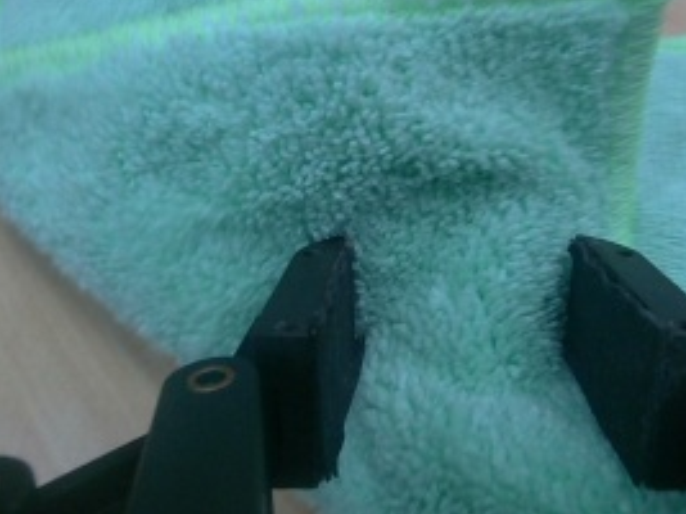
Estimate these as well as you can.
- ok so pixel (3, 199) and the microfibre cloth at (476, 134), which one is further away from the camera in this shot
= pixel (3, 199)
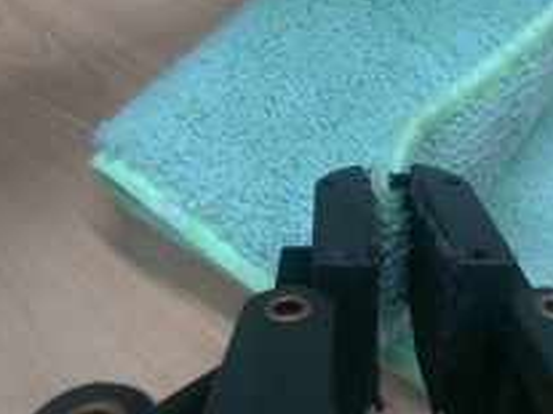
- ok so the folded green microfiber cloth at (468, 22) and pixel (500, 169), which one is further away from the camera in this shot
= folded green microfiber cloth at (468, 22)
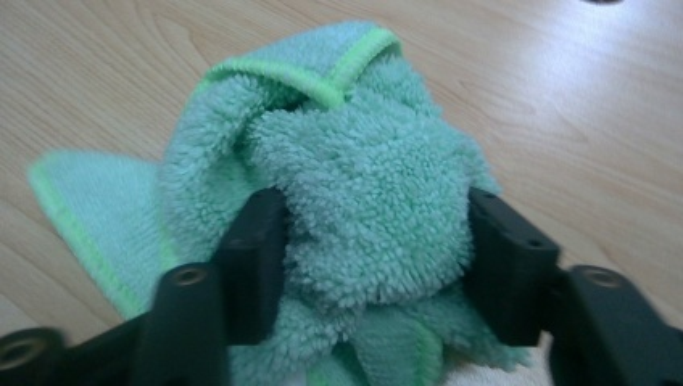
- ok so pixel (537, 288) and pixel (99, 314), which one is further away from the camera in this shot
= pixel (99, 314)
